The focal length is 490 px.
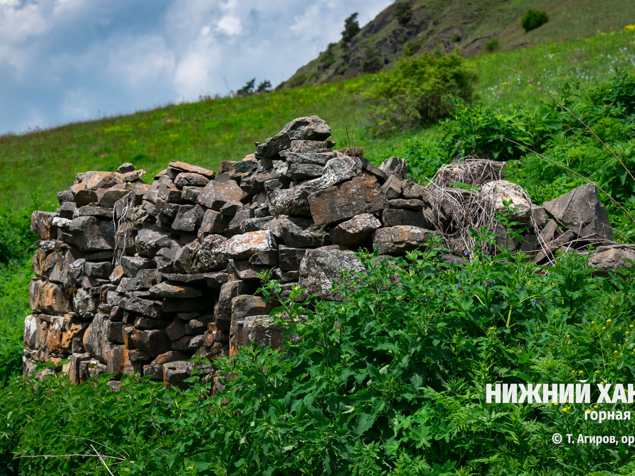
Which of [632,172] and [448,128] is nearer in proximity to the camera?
[632,172]

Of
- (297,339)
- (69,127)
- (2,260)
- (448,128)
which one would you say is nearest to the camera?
(297,339)

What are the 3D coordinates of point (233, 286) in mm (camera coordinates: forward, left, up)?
(4777, 814, -467)

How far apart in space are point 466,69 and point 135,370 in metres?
10.1

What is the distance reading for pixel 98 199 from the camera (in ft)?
23.5

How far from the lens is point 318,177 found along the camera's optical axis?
16.3 feet

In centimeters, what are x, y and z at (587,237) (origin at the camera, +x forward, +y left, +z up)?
(440, -242, 1)

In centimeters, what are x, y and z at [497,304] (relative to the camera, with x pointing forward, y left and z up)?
(305, -111, -42)

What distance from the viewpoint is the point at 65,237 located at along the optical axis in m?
7.49

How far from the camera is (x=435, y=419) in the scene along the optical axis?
2.64 meters

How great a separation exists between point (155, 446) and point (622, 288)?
11.4ft

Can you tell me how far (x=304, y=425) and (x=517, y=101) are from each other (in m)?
9.57

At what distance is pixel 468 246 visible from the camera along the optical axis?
14.5 feet

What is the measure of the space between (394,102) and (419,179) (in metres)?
6.66

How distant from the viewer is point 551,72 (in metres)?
13.2

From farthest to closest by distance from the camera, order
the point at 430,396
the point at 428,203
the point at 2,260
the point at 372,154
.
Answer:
the point at 2,260, the point at 372,154, the point at 428,203, the point at 430,396

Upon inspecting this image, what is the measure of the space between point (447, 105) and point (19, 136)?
2369 cm

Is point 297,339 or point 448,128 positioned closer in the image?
point 297,339

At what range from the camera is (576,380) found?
245 centimetres

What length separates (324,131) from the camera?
18.0 feet

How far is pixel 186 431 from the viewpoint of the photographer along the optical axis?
3463 millimetres

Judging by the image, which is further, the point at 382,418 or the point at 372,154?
the point at 372,154

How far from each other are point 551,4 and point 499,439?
5492cm
